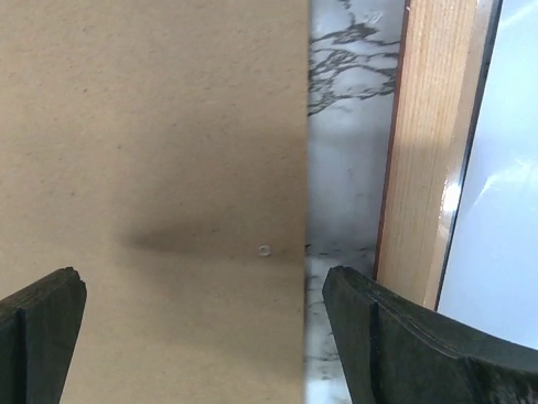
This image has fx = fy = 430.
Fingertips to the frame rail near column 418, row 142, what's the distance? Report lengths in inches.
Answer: It measures 3.1in.
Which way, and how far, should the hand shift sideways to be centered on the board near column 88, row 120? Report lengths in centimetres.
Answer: 4.1cm to the left, approximately.
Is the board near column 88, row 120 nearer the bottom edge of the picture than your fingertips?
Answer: No.
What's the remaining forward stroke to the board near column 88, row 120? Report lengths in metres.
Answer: Something like 0.046m.
